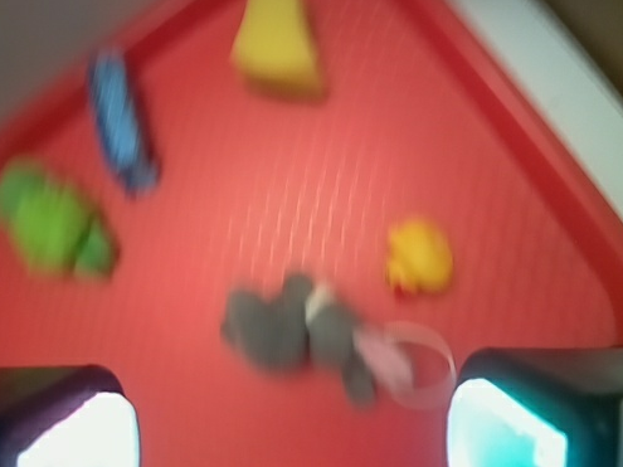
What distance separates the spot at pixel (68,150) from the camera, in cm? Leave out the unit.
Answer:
23.2
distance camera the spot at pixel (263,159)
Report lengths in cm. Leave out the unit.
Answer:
22.1
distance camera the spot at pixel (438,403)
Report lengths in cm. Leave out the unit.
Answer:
19.7
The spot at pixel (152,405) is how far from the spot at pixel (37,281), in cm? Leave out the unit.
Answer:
10.1
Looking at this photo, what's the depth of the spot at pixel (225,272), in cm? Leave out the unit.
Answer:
21.4
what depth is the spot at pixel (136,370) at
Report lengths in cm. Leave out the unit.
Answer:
21.1
